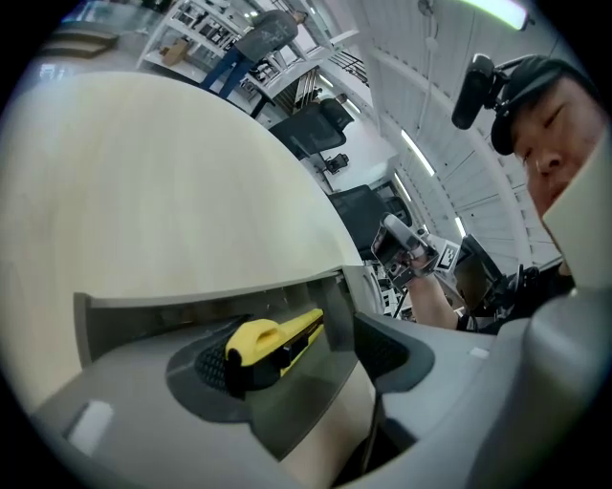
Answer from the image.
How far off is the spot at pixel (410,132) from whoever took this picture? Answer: Estimated at 261.5 cm.
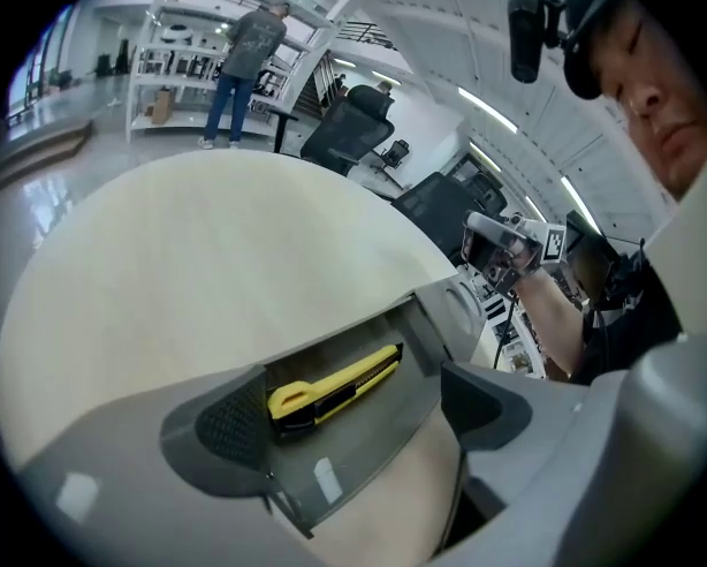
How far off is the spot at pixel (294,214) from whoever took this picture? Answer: Estimated at 24.8 cm.
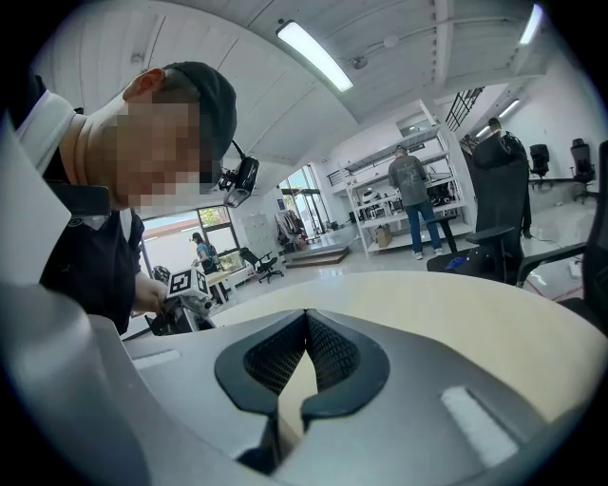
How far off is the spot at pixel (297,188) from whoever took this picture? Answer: Estimated at 509.3 cm.
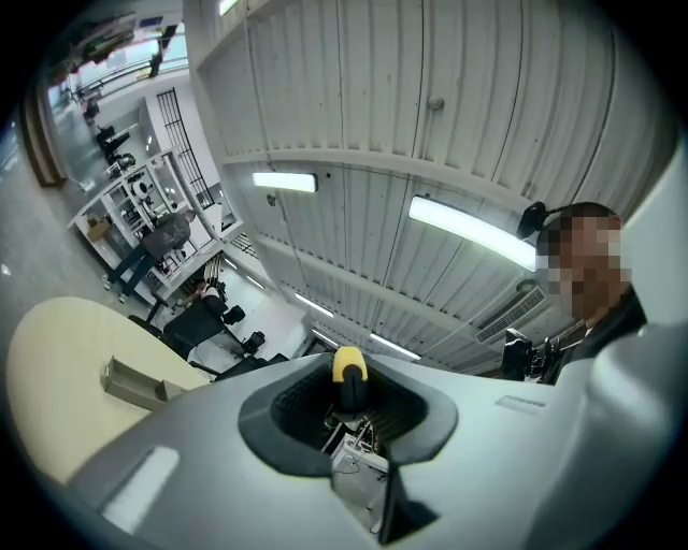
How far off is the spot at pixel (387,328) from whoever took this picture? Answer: Estimated at 379.5 cm.
